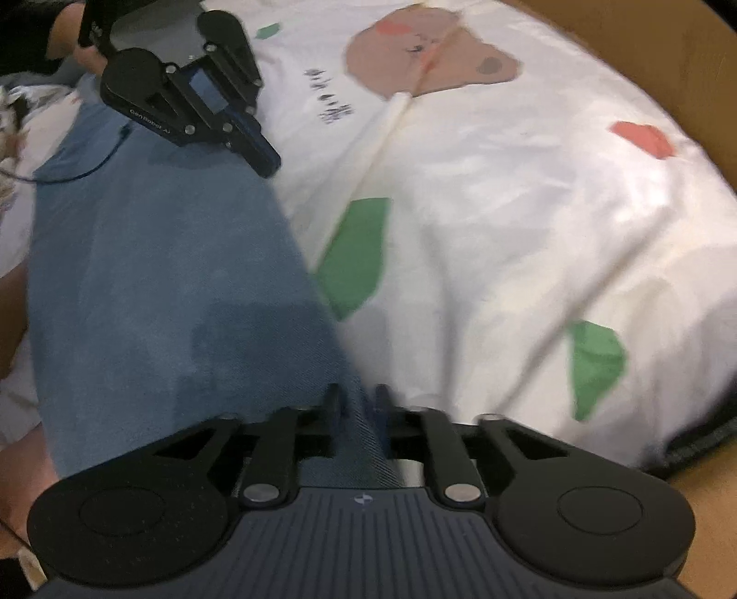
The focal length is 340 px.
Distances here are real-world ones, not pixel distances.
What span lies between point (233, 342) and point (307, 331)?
45 mm

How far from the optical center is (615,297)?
6.33 inches

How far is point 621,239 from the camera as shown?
0.573 feet

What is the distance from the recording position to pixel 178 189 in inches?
9.27

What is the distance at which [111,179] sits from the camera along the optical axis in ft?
0.86

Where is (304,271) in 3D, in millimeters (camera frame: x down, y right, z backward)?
(-26, -36, -195)

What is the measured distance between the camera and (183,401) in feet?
0.60

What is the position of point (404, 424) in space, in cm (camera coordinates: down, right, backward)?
(3.2, 1.1, -10.1)

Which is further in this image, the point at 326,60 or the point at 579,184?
the point at 326,60

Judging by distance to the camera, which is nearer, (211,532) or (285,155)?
(211,532)

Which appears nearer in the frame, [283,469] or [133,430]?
[283,469]

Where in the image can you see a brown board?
[668,69]

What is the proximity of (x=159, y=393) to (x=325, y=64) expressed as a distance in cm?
32.3

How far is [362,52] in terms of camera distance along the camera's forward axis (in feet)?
0.88

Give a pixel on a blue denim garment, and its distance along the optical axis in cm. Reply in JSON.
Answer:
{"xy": [161, 277], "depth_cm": 21.1}

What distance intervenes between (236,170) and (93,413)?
0.711 feet

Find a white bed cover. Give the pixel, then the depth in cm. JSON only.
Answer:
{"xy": [507, 184], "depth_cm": 20.1}

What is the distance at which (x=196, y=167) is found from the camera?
0.789 feet

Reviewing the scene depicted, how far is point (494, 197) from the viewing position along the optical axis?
19.9 centimetres

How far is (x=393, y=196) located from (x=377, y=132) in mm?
61
